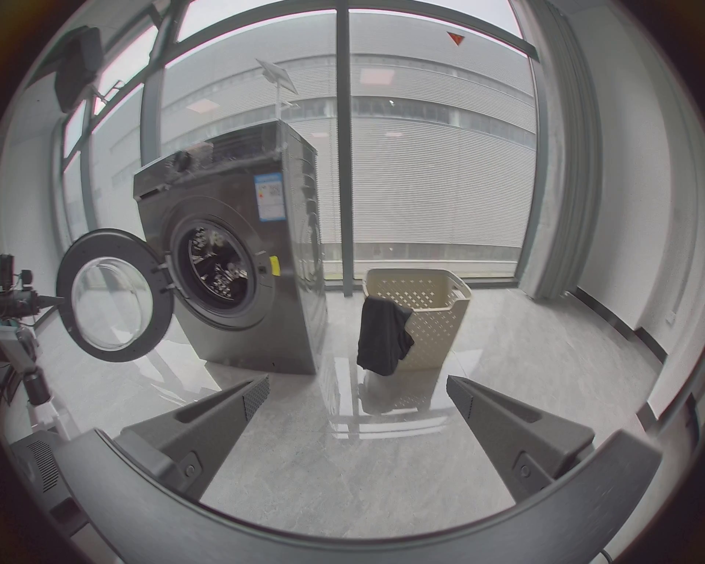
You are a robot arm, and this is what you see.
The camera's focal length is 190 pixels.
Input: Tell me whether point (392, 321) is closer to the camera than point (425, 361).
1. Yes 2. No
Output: 1.
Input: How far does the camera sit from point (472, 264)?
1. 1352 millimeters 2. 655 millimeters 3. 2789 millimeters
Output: 1.
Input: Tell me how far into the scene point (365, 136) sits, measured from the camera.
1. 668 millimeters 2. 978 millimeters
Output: 2.
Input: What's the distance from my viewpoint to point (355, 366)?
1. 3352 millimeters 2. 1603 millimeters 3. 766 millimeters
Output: 3.
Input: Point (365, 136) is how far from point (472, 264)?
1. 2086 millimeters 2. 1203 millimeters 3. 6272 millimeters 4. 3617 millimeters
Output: 2.
